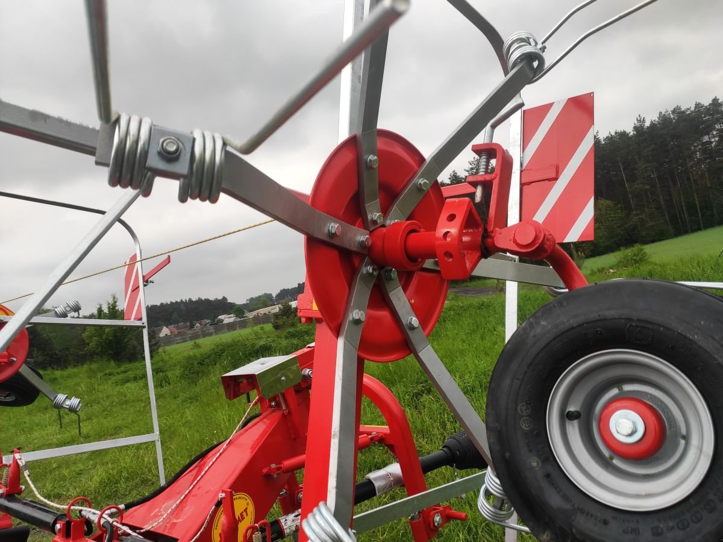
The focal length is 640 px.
Between the metal tine arm near column 434, row 364 and the spring coil near column 131, row 154, which is at greater depth? -> the metal tine arm
How long is the red rotor disc near column 346, row 262 physically? A rough figure will do. Say it as you would aloud. -> three hundred seventy-nine millimetres
Need depth of the red rotor disc near column 346, row 262 from the camera. A rough figure will do. Say it as you would aloud. -> one thousand thirty-seven millimetres
Tell me the distance between the camera and the curved tine arm near column 346, row 396. A rough figure will do. Say it as you would aloud. -> nine hundred fifty-eight millimetres
